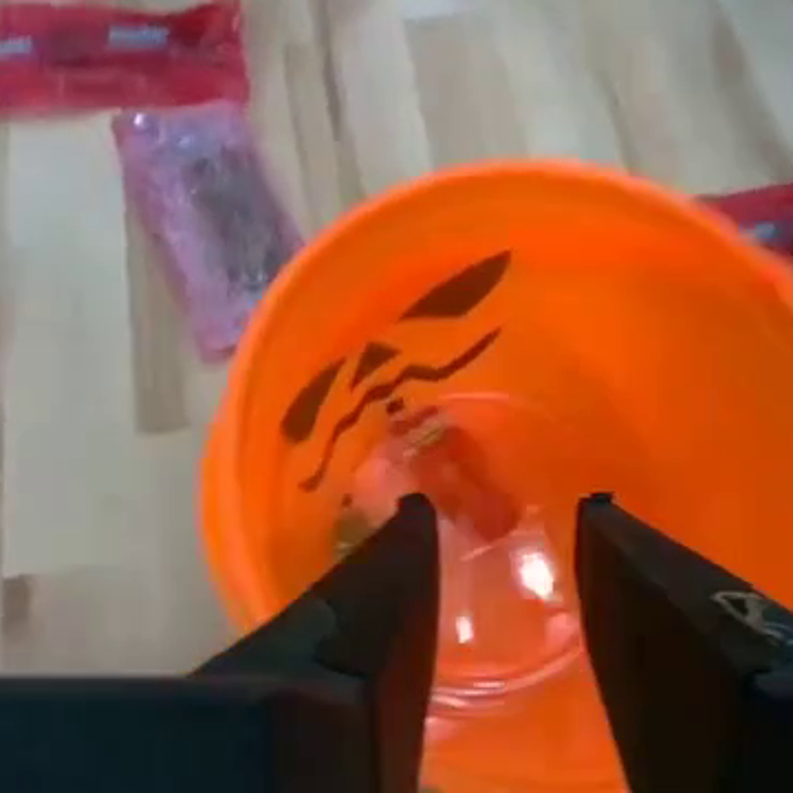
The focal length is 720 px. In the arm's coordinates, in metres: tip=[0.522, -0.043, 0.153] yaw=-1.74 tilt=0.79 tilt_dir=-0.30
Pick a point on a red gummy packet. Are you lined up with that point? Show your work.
Red gummy packet: pixel (73, 58)
Where the gripper would land if lowered vertically: (419, 640)
Gap right in the image ≈ -0.158 m
Gap up in the image ≈ 0.241 m
Image right, in the arm's axes = (cos(yaw), sin(yaw)) = (cos(-1.74), sin(-1.74)) = (-0.168, -0.986)
Image up, in the arm's axes = (-sin(yaw), cos(yaw)) = (0.986, -0.168)
Move = gap right · image right + gap up · image up = -0.158 · (-0.168, -0.986) + 0.241 · (0.986, -0.168) = (0.264, 0.115) m
New position = tip + move = (0.522, -0.043) + (0.264, 0.115) = (0.786, 0.072) m
Length of the move = √(0.264² + 0.115²) = 0.288 m
Lined up (within 0.02 m)? 0.288 ≥ 0.02, so no
